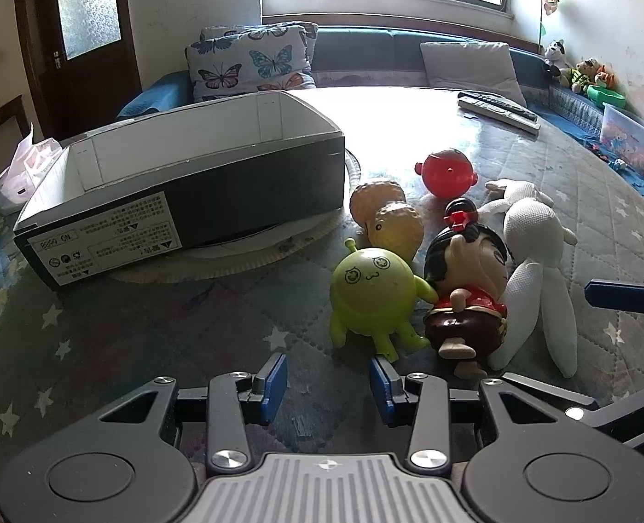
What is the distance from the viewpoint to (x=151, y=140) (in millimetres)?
356

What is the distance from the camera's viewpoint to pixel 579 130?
1471 millimetres

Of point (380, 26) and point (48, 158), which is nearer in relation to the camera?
point (48, 158)

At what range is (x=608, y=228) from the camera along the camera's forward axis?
283mm

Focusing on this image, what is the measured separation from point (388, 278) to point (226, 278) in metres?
0.12

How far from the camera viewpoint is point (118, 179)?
14.28 inches

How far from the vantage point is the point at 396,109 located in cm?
51.4

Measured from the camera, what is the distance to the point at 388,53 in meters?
1.67

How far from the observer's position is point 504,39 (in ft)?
6.24

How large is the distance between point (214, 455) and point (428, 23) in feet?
8.45

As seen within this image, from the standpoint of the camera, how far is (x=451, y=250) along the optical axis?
6.99 inches

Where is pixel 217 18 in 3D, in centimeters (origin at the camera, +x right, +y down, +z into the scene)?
(-60.0, -138.7, 151.7)

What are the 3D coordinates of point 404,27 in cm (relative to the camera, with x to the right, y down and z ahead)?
(53.8, -158.4, 186.0)

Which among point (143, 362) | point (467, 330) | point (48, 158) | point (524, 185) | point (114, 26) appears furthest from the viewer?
point (114, 26)

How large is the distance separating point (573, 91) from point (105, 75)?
119.04 inches

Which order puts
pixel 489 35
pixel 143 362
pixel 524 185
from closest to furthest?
pixel 143 362 → pixel 524 185 → pixel 489 35

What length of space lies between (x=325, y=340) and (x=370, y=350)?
0.03 metres

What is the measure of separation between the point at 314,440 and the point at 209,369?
0.07 metres

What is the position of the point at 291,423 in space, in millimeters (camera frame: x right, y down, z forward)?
(-16, 83, 161)

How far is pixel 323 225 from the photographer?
0.28m

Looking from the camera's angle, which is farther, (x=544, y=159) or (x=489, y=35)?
(x=489, y=35)

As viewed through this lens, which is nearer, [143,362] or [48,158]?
[143,362]

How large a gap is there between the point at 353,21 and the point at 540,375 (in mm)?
2344
